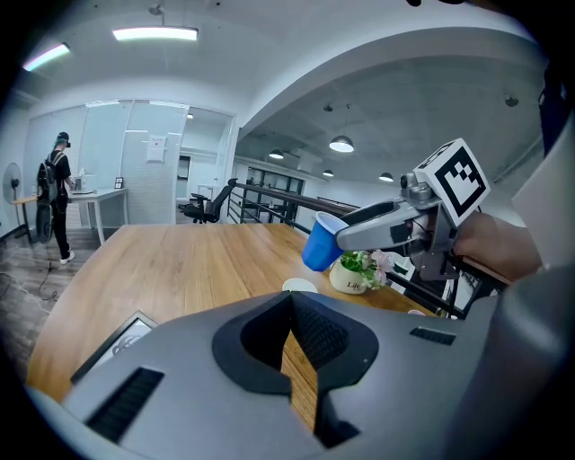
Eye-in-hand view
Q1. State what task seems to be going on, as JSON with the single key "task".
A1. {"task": "moving a cup over the table with a gripper"}

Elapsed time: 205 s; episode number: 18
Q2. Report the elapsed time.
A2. The elapsed time is 205 s.

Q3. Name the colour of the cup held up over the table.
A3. Blue

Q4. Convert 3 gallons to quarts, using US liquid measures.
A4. 3 US gallons is 12 quarts.

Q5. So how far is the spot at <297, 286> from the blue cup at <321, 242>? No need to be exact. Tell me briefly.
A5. roughly 161 mm

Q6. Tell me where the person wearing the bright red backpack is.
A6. The person's backpack is dark rather than bright red, and they are standing on the left side of the room near a white desk.

